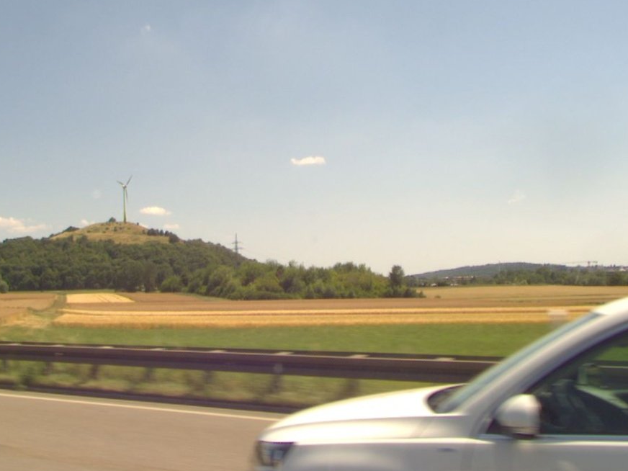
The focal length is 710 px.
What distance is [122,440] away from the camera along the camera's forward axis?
312 inches

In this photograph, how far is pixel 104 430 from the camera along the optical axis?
8601 millimetres

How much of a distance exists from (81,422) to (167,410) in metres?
1.64

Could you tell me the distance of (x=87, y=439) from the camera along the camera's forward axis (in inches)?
311

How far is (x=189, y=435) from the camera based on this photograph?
8.34 meters

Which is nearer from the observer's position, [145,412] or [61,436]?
[61,436]

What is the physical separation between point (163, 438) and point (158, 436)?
0.49 ft

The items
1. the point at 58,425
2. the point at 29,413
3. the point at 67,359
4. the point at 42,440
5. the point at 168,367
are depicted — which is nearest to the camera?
the point at 42,440

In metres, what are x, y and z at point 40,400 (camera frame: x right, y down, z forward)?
(-4.60, 2.66, 11.34)

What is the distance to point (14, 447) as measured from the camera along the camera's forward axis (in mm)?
7355

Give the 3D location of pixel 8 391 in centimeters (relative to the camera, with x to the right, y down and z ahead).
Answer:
(-576, 280, 1266)

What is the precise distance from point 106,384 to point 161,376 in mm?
1011

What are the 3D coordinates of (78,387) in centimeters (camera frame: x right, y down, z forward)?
(-433, 267, 1244)

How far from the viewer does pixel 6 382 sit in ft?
44.0

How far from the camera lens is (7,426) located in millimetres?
8751

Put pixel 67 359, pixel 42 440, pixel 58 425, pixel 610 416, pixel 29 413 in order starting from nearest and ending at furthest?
pixel 610 416 → pixel 42 440 → pixel 58 425 → pixel 29 413 → pixel 67 359

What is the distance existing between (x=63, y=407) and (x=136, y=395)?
1401 mm

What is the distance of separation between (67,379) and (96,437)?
541cm

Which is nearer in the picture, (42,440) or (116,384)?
(42,440)

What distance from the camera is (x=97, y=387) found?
1233 cm

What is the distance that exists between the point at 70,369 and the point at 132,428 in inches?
224

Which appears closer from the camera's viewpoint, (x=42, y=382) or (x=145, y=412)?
(x=145, y=412)

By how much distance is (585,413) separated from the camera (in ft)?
9.91
